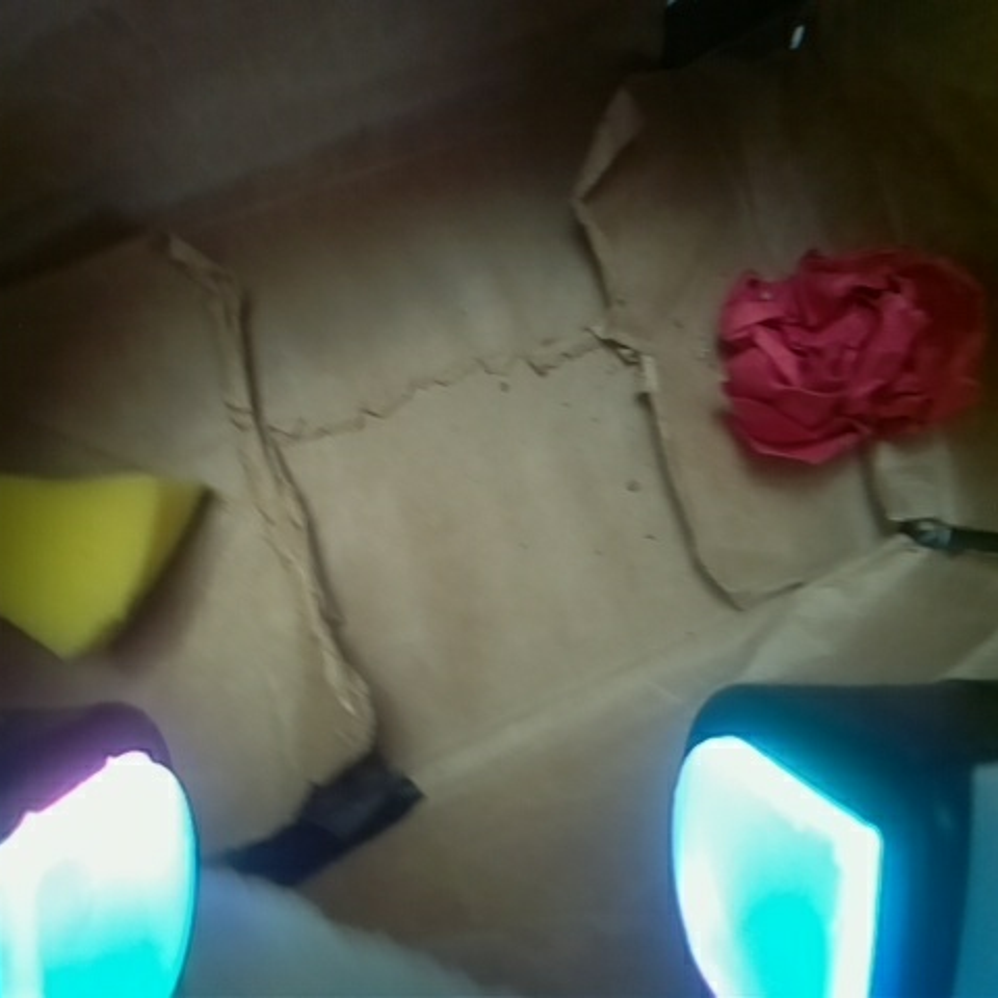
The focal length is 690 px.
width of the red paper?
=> 0.066 m.
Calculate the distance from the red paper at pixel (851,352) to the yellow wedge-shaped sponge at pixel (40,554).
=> 0.209 m.
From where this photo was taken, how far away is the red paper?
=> 0.169 m.
